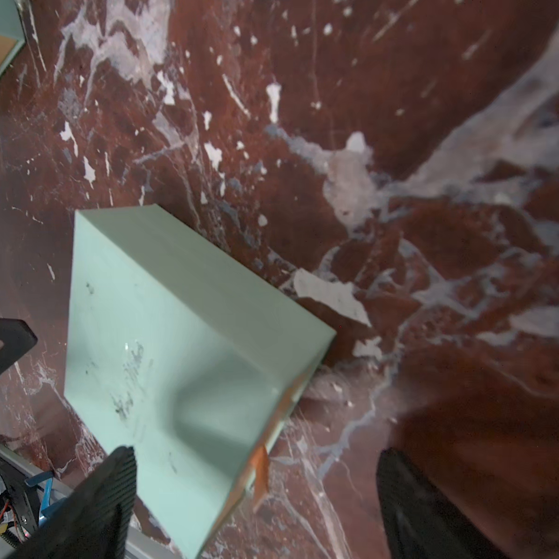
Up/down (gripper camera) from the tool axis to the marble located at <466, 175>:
up
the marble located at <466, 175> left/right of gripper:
right
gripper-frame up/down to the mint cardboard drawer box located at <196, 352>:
3 cm up
